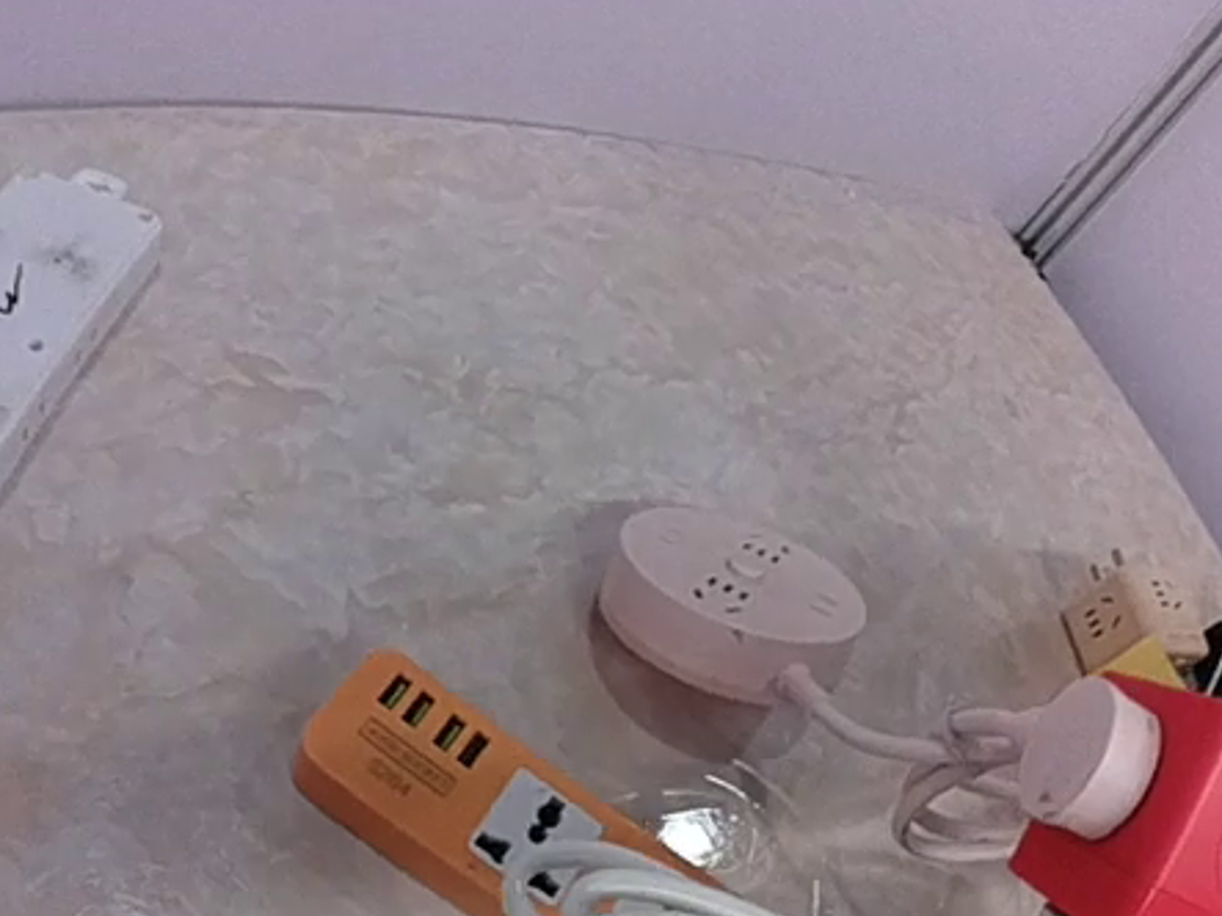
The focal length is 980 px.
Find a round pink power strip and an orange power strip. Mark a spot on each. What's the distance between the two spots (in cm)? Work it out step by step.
Round pink power strip: at (729, 594), depth ≈ 37.6 cm
Orange power strip: at (442, 779), depth ≈ 29.6 cm
Difference in the image plane ≈ 11.1 cm
Depth difference = 37.6 - 29.6 = 8.0 cm
Straight-line distance = sqrt(difference in the image plane^2 + depth difference^2) = sqrt(11.1^2 + 8.0^2) = 13.7 cm
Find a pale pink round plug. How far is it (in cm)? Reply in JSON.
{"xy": [1090, 760], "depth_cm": 19.7}
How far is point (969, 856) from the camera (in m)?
0.31
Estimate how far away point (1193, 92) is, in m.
0.69
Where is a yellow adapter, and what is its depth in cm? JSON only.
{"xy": [1129, 616], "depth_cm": 47.8}
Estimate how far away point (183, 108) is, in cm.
44.6
